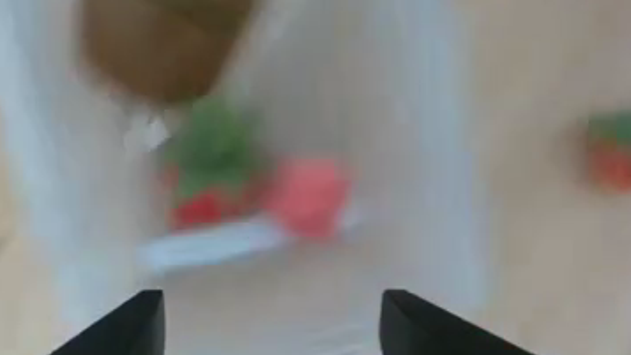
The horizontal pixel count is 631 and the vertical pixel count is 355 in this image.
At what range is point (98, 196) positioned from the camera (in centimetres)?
19.8

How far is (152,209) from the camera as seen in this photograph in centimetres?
20.2

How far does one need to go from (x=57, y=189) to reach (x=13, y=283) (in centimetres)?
3.9

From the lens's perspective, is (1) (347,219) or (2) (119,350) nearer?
(2) (119,350)

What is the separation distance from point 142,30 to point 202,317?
0.349ft

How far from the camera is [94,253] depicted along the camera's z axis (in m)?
0.199

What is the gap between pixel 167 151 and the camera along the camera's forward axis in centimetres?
17.7

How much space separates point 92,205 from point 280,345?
0.088 metres

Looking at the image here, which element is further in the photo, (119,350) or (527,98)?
(527,98)

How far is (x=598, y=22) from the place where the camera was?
0.234 meters

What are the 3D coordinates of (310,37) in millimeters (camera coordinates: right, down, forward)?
(-3, -50, 211)

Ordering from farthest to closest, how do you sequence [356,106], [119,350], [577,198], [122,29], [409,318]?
1. [577,198]
2. [356,106]
3. [122,29]
4. [409,318]
5. [119,350]

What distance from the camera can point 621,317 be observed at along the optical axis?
0.244 metres

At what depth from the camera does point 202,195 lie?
7.13 inches

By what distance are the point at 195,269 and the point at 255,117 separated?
0.196 ft

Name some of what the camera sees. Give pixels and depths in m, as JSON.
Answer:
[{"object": "red berry", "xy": [304, 193], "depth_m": 0.189}]

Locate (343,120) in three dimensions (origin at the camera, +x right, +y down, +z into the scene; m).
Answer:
(0.009, -0.020, 0.216)

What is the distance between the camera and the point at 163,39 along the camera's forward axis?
0.160 meters
